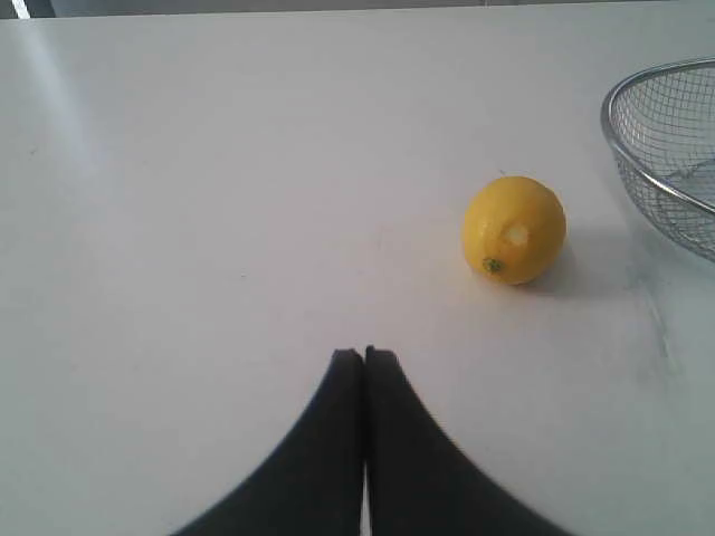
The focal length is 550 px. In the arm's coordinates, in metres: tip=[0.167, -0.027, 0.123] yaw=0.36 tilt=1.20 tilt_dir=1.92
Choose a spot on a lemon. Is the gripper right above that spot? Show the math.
Lemon: at (512, 230)
Where the gripper would land: below the image
Error right in the image ~ 0.081 m
Error up in the image ~ 0.150 m
Image right, in the arm's axes = (cos(yaw), sin(yaw)) = (cos(0.36), sin(0.36)) = (0.936, 0.352)
Image up, in the arm's axes = (-sin(yaw), cos(yaw)) = (-0.352, 0.936)
Move = error right * image right + error up * image up = 0.081 * (0.936, 0.352) + 0.150 * (-0.352, 0.936) = (0.023, 0.169) m
New position = tip + move = (0.167, -0.027) + (0.023, 0.169) = (0.190, 0.142) m
Distance to move = sqrt(0.023**2 + 0.169**2) = 0.171 m
Lined up (within 0.02 m)? 0.171 >= 0.02, so no
